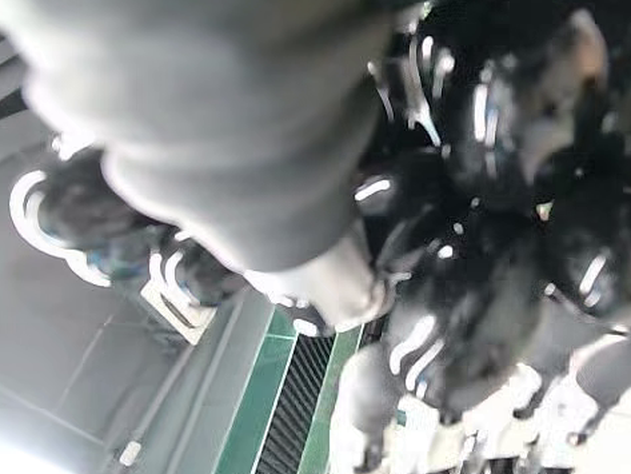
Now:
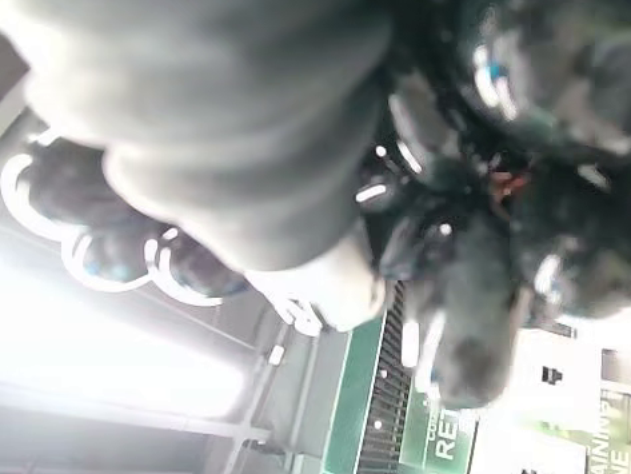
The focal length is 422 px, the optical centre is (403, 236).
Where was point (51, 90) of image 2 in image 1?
on the gripper
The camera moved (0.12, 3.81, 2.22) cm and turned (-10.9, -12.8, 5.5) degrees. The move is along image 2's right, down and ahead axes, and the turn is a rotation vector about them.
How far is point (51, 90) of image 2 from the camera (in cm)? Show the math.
Same point in image 1: it moves with the camera, so can't triangulate
Depth: about 5.9 cm
